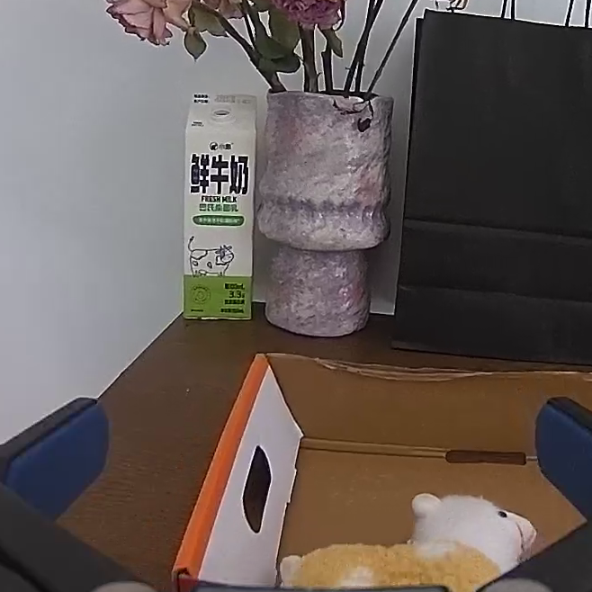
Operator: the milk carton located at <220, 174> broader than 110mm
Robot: no
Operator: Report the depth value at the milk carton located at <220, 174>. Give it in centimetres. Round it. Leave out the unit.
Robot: 67
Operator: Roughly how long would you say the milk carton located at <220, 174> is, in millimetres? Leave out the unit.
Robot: 233
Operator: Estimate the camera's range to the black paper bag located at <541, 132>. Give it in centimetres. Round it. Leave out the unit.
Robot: 61
